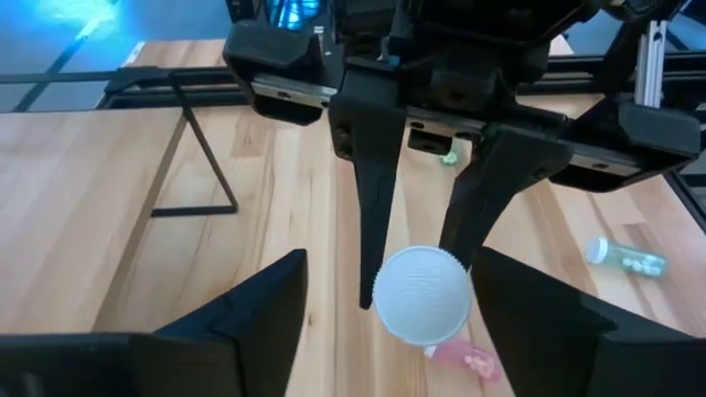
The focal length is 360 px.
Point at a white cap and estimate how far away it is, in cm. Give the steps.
Location: (423, 280)
Edge pixels: (421, 246), (421, 345)
Size in the image = 345 − 246 = 99 px
Real size ≈ 2.6 cm
Distance from the camera = focal length × real size ÷ size in the image = 360 × 2.6 ÷ 99 = 9.5 cm
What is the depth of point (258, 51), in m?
0.133
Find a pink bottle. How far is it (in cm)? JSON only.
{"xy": [457, 352], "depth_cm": 31.5}
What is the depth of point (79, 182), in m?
0.248
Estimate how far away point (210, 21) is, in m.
2.308
